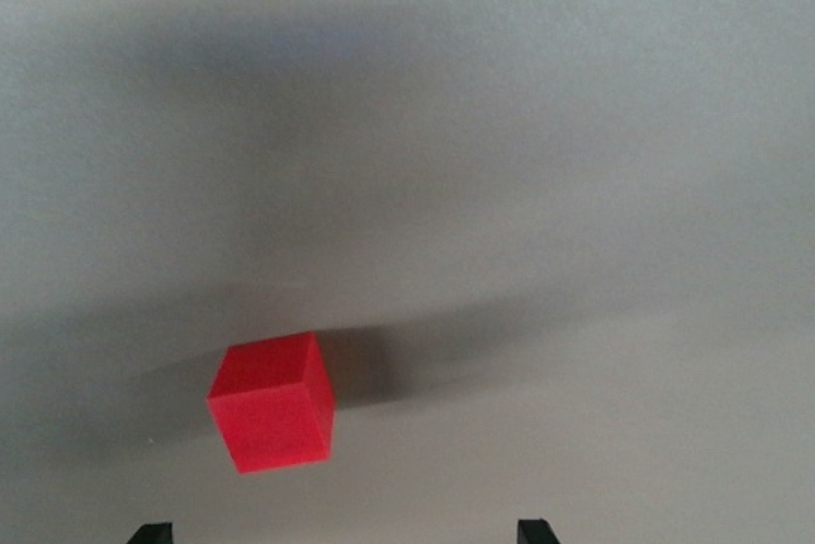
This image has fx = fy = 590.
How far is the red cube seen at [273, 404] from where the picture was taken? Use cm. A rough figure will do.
20 centimetres
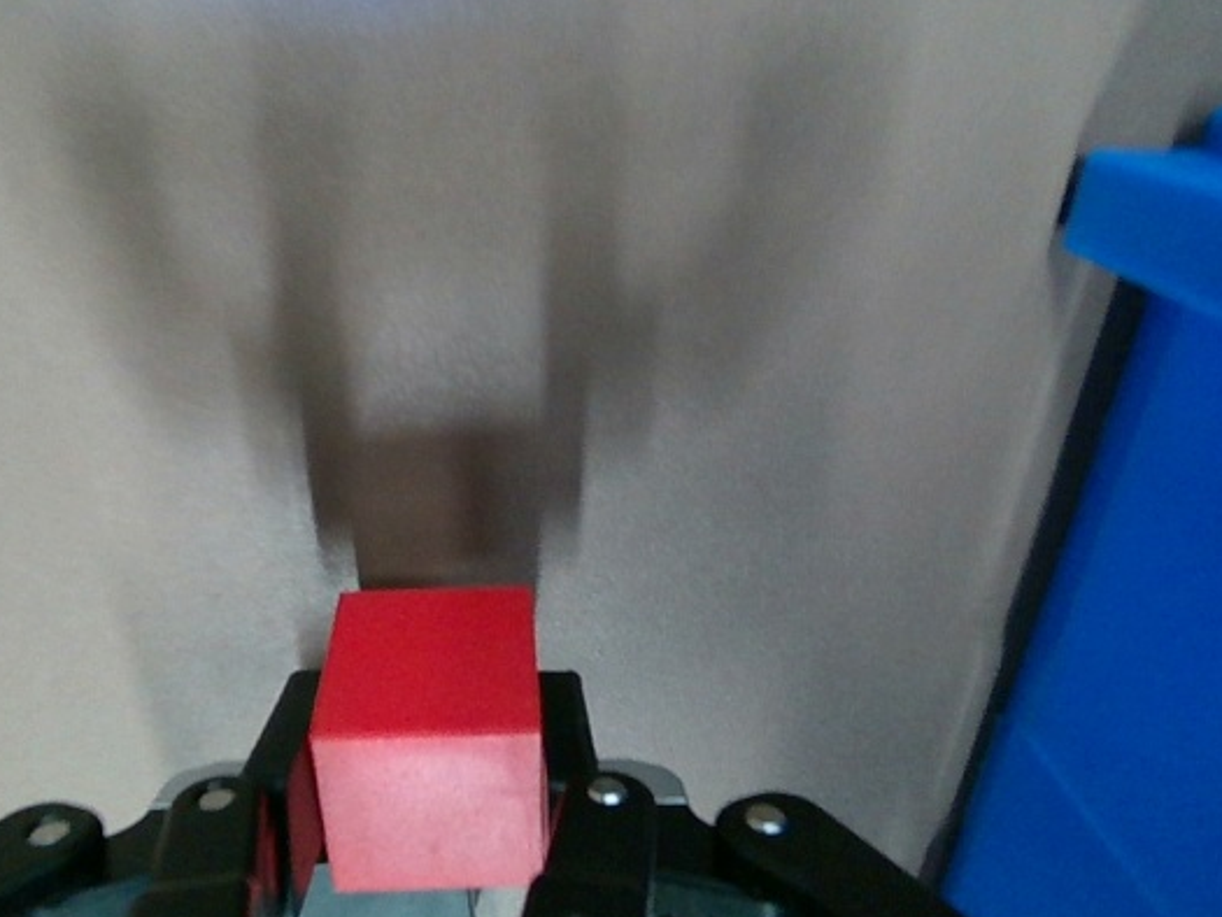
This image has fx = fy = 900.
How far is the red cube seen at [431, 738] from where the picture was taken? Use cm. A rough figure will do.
13 centimetres
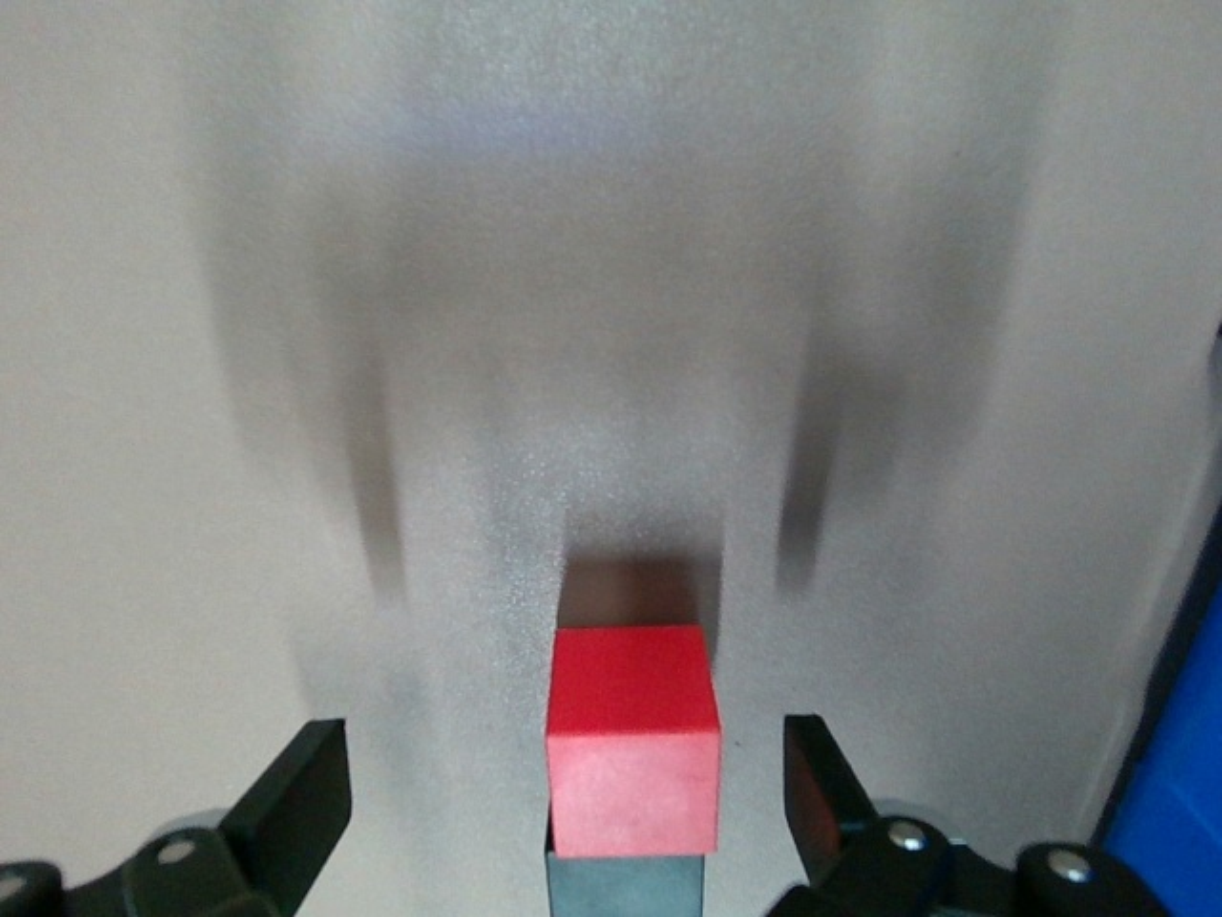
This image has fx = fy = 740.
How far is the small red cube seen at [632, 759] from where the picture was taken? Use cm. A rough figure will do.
14 centimetres
